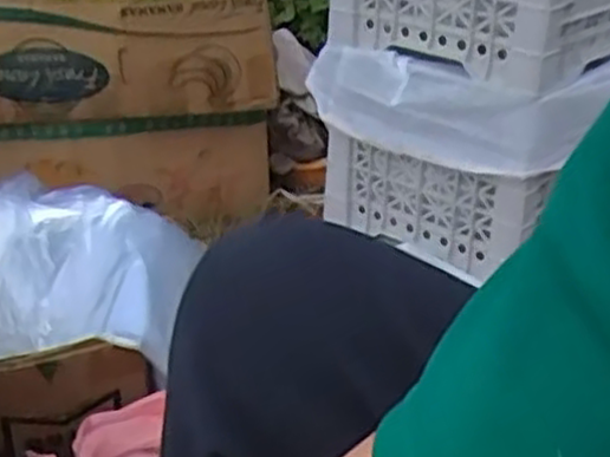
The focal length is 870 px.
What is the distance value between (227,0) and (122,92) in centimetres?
25.4

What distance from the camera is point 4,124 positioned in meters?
1.53

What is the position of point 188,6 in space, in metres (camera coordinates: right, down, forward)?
(-0.197, -0.378, 1.474)

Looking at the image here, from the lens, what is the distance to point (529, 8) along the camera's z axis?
0.85 metres

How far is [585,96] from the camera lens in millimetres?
928

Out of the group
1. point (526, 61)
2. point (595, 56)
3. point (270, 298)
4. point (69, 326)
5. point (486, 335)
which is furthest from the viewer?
point (69, 326)

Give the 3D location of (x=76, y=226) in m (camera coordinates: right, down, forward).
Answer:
(-0.310, -0.004, 1.194)

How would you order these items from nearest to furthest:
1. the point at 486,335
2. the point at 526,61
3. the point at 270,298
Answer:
the point at 486,335, the point at 270,298, the point at 526,61

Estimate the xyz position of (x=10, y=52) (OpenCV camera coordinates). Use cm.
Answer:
(-49.3, -29.5, 146.9)

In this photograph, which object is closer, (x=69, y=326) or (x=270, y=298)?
(x=270, y=298)

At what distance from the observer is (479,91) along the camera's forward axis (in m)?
0.92

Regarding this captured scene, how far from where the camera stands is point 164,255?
1.04m

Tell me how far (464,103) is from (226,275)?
493 millimetres

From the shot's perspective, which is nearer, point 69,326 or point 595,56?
point 595,56

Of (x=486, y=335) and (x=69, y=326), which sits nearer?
(x=486, y=335)

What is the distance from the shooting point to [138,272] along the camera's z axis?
101.9 cm

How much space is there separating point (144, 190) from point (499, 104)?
93.3 centimetres

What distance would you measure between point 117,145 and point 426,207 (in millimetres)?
775

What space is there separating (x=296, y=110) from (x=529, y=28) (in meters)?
1.01

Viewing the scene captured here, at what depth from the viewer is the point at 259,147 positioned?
1799 mm

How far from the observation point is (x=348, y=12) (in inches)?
40.33

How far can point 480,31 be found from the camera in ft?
2.96

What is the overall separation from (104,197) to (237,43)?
1.557ft
